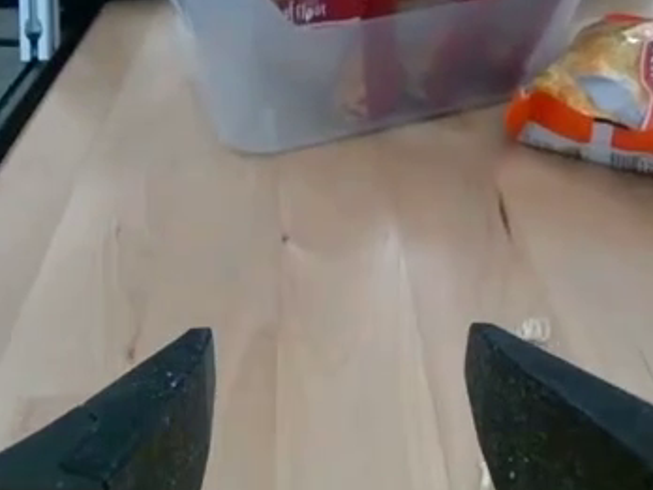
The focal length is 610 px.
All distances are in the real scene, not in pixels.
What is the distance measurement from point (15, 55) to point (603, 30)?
13.73 inches

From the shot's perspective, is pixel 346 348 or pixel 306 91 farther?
pixel 306 91

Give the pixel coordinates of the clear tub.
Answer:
(379, 61)

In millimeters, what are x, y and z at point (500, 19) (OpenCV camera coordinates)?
(81, -106, 297)

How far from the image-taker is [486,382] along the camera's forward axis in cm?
9.9

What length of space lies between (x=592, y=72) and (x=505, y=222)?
0.290 ft

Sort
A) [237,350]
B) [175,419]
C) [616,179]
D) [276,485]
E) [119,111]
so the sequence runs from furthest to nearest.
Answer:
[119,111] > [616,179] > [237,350] > [276,485] > [175,419]

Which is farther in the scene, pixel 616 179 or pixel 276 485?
pixel 616 179

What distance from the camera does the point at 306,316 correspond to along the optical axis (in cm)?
20.8

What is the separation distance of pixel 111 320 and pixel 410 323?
103mm

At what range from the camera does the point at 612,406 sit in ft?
0.25

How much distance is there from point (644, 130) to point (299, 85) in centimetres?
14.3

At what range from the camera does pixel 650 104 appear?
26.0cm

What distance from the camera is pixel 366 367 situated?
19.2 cm

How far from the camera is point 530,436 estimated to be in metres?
0.09

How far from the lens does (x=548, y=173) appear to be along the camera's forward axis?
0.885ft

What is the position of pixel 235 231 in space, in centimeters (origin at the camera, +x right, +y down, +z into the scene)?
(-3.7, -0.5, 24.5)

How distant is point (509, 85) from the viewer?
31.8 centimetres
